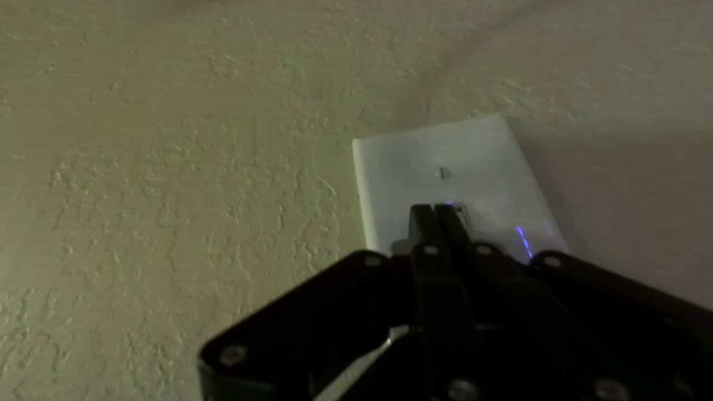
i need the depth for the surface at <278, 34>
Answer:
28.6 centimetres.
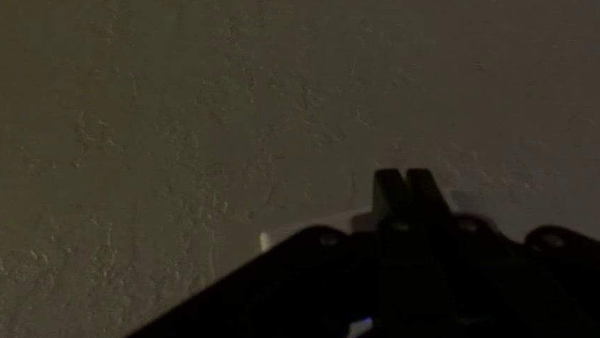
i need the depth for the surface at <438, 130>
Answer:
23.7 centimetres.
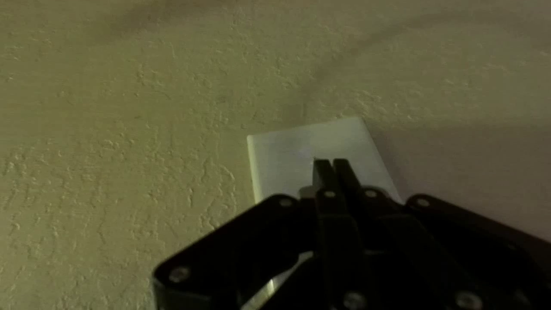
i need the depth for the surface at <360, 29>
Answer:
28.3 centimetres.
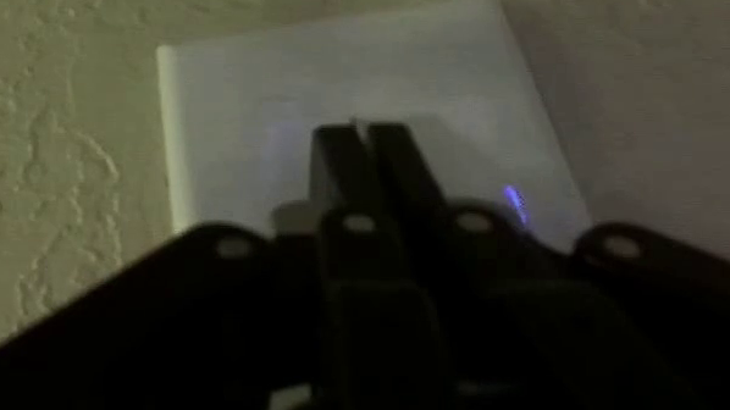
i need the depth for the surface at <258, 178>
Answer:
18.7 centimetres.
